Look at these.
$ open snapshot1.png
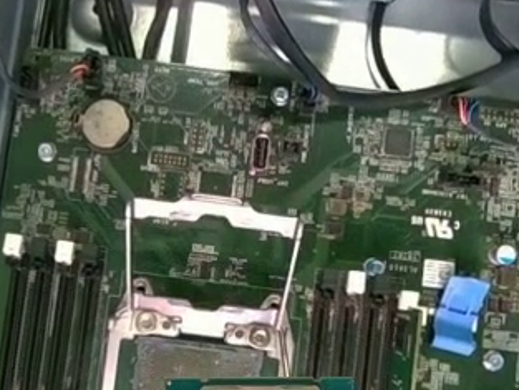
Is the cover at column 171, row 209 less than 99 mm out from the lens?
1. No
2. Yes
1.
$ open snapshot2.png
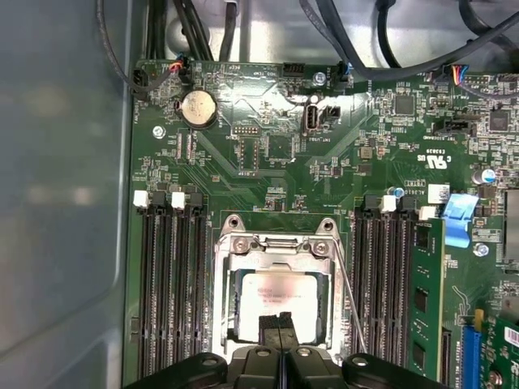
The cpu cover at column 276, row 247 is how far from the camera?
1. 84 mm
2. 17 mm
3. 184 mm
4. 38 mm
3.
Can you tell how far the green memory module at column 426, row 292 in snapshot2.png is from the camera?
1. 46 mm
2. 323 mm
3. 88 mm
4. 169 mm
4.
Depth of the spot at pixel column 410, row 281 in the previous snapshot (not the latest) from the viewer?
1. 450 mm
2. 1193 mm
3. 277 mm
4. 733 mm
3.
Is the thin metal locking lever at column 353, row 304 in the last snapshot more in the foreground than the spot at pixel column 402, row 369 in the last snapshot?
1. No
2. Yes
1.
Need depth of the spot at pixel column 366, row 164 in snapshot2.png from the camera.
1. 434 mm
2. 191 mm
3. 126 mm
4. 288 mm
2.
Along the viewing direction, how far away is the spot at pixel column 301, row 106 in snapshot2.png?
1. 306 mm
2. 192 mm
2.
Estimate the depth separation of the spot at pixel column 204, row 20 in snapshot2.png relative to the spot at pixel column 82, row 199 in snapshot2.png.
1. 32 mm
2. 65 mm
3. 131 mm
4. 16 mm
2.
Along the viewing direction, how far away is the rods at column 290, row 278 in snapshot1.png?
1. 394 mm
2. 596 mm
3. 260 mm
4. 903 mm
3.
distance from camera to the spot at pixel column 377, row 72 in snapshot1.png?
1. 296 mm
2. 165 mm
1.
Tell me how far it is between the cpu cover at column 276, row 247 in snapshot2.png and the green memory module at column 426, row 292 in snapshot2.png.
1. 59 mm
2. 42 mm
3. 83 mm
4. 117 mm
3.
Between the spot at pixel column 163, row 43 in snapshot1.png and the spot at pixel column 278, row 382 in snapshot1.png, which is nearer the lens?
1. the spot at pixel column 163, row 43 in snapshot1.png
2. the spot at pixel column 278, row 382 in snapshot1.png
2.
